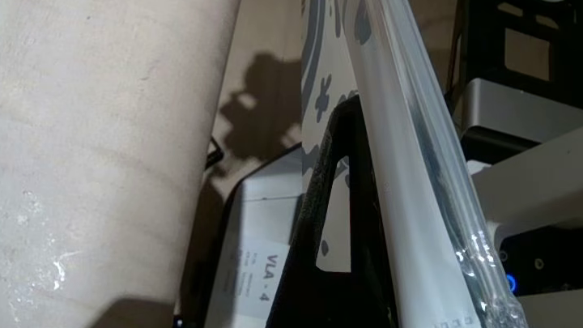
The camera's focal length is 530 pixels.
Q1. Which has the lower depth value, the spot at [510, 74] or the spot at [79, 138]?
A1. The spot at [79, 138]

Q2. What depth does the camera see the spot at [247, 318] at in cm?
A2. 71.1 cm

Q3. What's the camera's distance to the spot at [252, 95] in cm?
A3. 108.0 cm

Q4. Does the spot at [103, 72] fall at a range of less than 10 cm from the camera? Answer yes or no.
A4. No

Q5. Depth reading at the spot at [476, 74] in cm?
A5. 50.6 cm

Q6. distance camera the spot at [2, 131]
[cm]
A6. 19.3 cm

